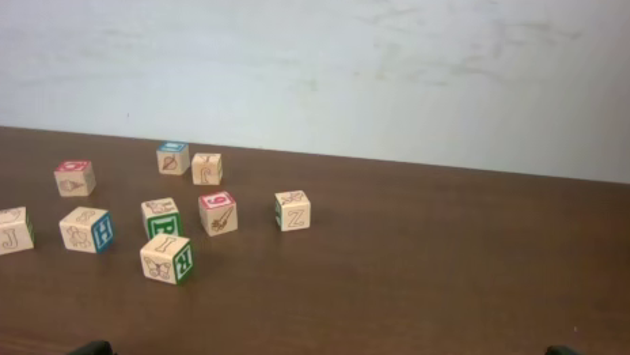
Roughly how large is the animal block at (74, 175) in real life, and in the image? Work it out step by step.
Actual size ~ 3.8 cm
Edges: (74, 160), (76, 194)
Size in the image = sqrt((76 - 74)**2 + (194 - 160)**2) = 34 px
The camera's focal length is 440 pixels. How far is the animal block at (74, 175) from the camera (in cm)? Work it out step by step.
Distance from the camera = focal length * actual size / size in the image = 440 * 3.8 / 34 = 49.2 cm
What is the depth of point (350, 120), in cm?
60.3
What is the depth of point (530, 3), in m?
0.509
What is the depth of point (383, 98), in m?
0.583
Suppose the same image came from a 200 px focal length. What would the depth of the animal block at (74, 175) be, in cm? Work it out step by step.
Distance from the camera = focal length * actual size / size in the image = 200 * 3.8 / 34 = 22.4 cm
